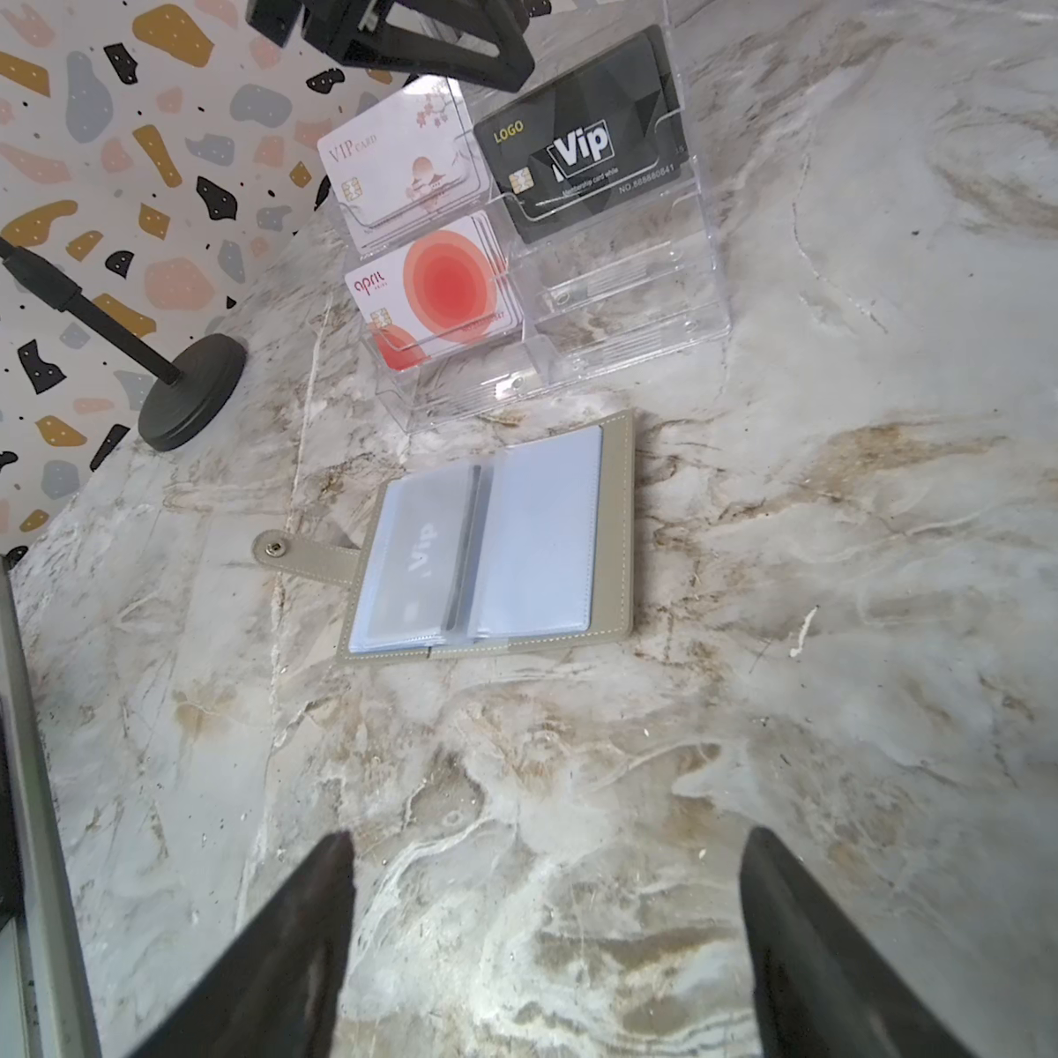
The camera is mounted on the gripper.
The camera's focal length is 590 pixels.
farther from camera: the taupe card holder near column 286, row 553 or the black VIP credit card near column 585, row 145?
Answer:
The taupe card holder
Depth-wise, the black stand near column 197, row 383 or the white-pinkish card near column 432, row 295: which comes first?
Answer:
The white-pinkish card
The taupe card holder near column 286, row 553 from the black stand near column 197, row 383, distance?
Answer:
26.1 centimetres
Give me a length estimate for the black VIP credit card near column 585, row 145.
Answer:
8.9 centimetres
